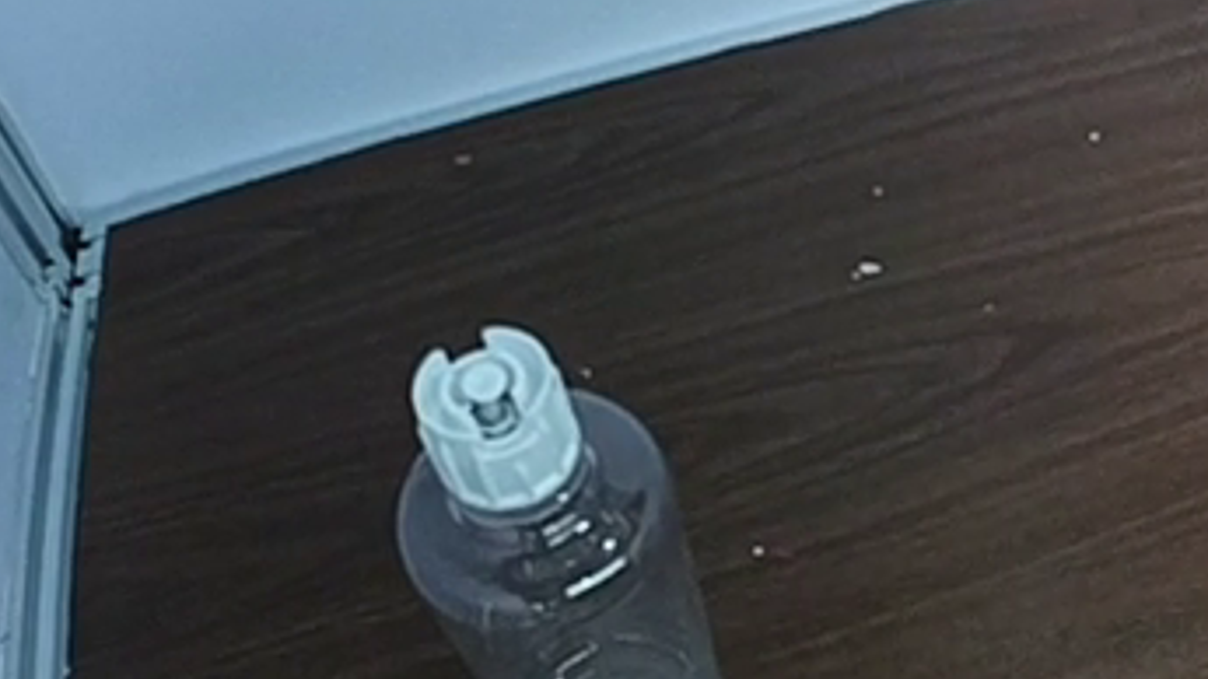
The breadth of the white cap is about 3.1 centimeters.
Measured from the camera, the bottle is 25.1 centimeters away.
